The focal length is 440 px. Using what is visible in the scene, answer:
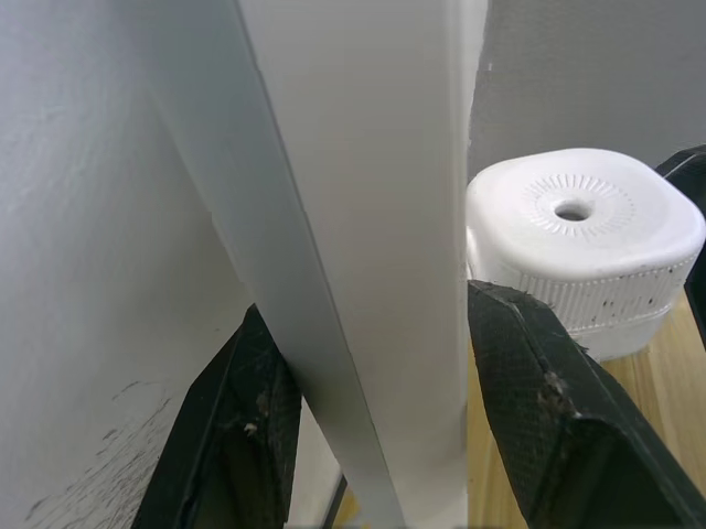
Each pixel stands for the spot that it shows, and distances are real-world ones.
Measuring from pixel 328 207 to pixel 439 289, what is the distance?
2.0 centimetres

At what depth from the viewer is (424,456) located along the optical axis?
0.291 feet

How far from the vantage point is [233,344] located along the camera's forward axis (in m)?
0.07

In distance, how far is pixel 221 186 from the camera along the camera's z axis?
0.181ft

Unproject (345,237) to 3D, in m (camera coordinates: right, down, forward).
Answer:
(0.000, -0.003, 0.055)

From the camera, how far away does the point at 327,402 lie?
7.7cm

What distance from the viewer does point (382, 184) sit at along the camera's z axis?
0.173 ft

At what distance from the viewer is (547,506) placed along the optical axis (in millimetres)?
64

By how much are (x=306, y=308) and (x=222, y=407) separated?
0.02m

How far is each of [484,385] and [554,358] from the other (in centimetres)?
2.6

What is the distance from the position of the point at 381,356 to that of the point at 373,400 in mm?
11

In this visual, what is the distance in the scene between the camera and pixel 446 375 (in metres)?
0.07

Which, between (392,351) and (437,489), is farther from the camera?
(437,489)

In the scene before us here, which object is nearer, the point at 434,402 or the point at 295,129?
the point at 295,129

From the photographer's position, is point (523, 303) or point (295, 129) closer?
point (295, 129)

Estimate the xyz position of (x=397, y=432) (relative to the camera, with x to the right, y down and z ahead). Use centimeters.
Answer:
(0.9, 3.3, 8.1)

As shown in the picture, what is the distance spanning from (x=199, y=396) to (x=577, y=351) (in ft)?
0.19

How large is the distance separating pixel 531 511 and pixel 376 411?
0.095ft

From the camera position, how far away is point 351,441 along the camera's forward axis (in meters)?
0.09

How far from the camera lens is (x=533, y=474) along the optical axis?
0.06m

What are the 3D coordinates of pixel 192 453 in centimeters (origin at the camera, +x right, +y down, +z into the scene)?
(-2.0, 2.6, 5.7)
